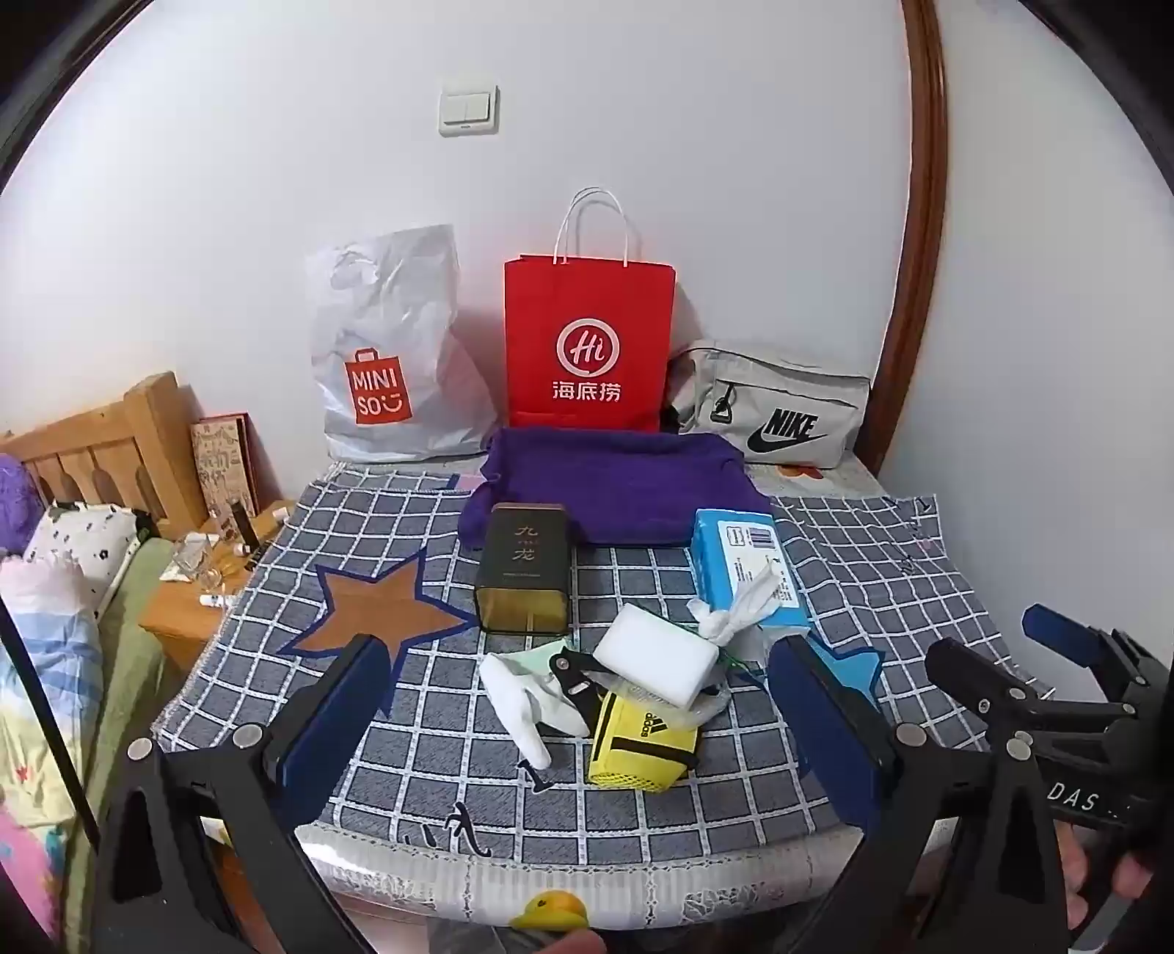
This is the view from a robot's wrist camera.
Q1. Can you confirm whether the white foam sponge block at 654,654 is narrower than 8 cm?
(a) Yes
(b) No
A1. a

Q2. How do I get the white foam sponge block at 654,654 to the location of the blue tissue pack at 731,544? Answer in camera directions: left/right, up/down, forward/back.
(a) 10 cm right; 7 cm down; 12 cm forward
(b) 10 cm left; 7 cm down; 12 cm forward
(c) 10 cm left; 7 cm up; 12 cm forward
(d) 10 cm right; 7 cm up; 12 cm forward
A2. d

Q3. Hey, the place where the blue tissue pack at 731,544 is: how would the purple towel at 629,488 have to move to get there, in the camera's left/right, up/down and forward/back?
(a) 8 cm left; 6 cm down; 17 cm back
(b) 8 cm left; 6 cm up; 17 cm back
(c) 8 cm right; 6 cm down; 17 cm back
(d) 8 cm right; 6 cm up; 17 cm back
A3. c

